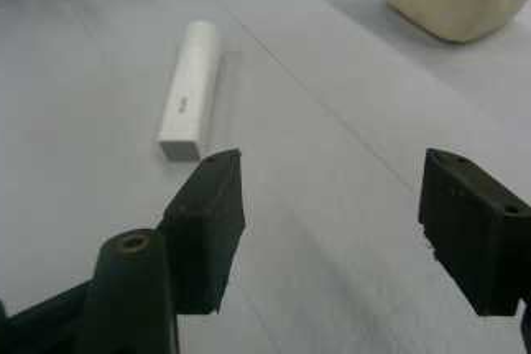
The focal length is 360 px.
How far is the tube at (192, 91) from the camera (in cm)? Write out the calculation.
Real span ≈ 2.2 cm
Edges: (170, 88), (212, 95)
Span in the image = √((212 − 170)² + (95 − 88)²) = 43 px
Depth = focal length × real span ÷ span in the image = 360 × 2.2 ÷ 43 = 18.4 cm
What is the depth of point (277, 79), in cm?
22.0
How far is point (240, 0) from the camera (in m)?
0.271
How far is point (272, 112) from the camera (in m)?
0.204
